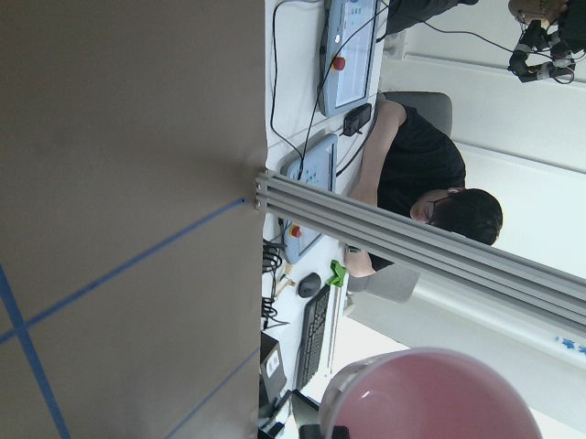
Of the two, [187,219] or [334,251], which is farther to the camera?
[334,251]

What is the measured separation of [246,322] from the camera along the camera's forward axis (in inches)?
32.36

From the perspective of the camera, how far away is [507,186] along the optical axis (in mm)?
2357

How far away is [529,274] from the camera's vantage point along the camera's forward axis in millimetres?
495

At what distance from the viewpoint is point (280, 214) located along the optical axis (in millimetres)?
678

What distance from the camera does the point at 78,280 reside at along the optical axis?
1.504 ft

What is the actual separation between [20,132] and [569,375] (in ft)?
8.559

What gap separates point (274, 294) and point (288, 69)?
555 mm

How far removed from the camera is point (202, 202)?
1.933 feet

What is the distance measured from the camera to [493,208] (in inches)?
48.20

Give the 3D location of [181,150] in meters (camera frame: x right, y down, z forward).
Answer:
(-0.137, -0.088, 0.522)

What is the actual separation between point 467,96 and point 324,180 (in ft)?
5.209

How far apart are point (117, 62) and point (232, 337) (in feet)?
1.750

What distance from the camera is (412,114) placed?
1326mm

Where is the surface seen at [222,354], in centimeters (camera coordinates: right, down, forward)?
(-13.2, 24.5, 78.7)

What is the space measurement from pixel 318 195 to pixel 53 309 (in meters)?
0.361

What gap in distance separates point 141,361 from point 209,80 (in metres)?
0.394

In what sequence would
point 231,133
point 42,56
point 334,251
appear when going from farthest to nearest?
point 334,251
point 231,133
point 42,56

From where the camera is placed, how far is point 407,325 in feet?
8.071

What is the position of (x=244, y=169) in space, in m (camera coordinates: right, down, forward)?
(-0.075, -0.079, 0.643)

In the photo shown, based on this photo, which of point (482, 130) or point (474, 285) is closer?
point (474, 285)

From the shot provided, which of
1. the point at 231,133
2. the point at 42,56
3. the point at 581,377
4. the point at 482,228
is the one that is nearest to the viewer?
the point at 42,56
